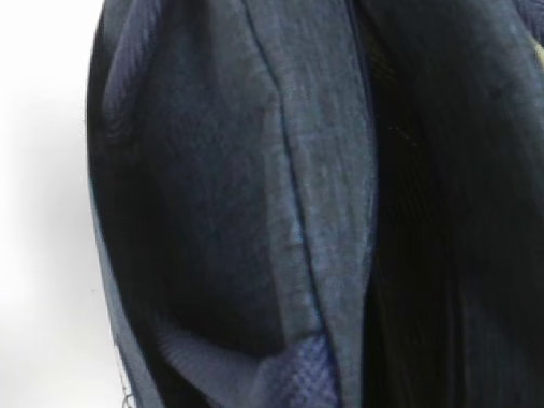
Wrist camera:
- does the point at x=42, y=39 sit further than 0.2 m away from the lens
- yes
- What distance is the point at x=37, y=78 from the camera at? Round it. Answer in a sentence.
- The estimated depth of the point at x=37, y=78 from the camera is 0.32 m.
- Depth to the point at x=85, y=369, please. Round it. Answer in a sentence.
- From the viewpoint of this photo, the point at x=85, y=369 is 0.31 m away.
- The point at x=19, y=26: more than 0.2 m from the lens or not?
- yes
